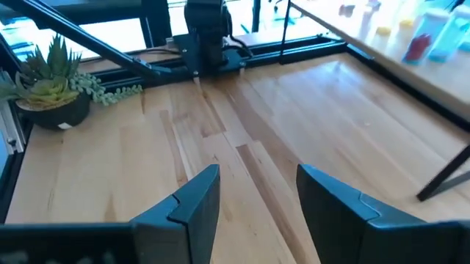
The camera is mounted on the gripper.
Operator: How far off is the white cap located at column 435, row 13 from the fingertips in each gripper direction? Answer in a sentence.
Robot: Measured from the fingertips in the gripper frame, the white cap located at column 435, row 13 lies 21.6 centimeters right, 8.8 centimeters up and 20.9 centimeters forward.
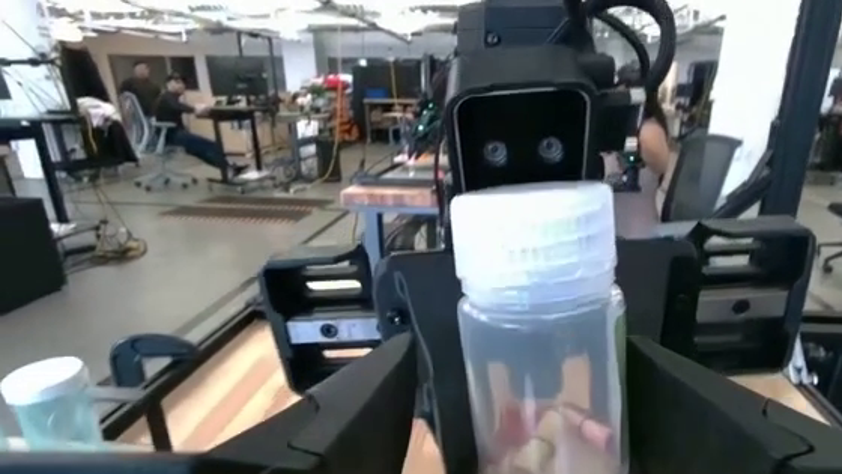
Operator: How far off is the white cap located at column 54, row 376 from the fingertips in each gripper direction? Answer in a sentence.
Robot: Measured from the fingertips in the gripper frame, the white cap located at column 54, row 376 lies 19.5 centimeters left, 5.7 centimeters down and 8.3 centimeters forward.
